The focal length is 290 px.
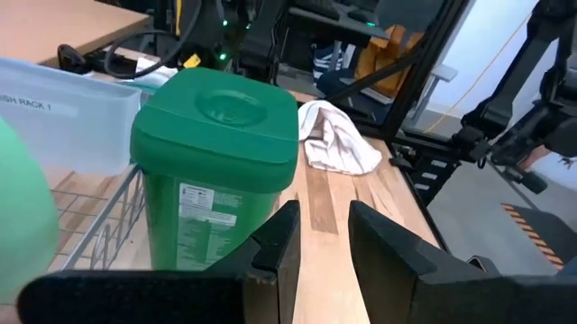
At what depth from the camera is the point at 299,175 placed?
587mm

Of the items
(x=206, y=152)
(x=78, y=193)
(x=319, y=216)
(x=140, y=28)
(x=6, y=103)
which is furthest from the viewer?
(x=140, y=28)

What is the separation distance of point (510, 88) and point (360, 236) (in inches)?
33.75

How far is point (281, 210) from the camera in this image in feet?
0.316

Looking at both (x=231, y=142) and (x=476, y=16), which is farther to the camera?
(x=476, y=16)

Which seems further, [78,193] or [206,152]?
[78,193]

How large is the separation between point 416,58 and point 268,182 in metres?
0.644

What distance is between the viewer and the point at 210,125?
0.225 meters

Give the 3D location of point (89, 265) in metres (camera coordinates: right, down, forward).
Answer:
(-0.219, 0.109, 0.314)

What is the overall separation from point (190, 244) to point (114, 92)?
21.2 cm

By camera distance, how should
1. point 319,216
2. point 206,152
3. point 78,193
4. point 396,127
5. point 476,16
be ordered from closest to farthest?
point 206,152, point 78,193, point 319,216, point 396,127, point 476,16

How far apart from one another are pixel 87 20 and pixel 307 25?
2.463 feet

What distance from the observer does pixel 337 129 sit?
0.670 m

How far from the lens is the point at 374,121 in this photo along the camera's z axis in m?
0.861

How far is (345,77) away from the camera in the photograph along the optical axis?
2.003 metres

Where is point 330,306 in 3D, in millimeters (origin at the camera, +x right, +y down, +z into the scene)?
(50, 179, 368)

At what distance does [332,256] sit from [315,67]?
11.013 ft

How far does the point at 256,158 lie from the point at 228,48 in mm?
265

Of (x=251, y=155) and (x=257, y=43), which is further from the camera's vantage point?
(x=257, y=43)

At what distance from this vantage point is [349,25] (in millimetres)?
1038

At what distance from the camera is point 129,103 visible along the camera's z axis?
317 millimetres

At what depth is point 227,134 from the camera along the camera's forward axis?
22.3 cm

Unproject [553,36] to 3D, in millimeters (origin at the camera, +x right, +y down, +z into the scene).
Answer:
(574, -283, 633)
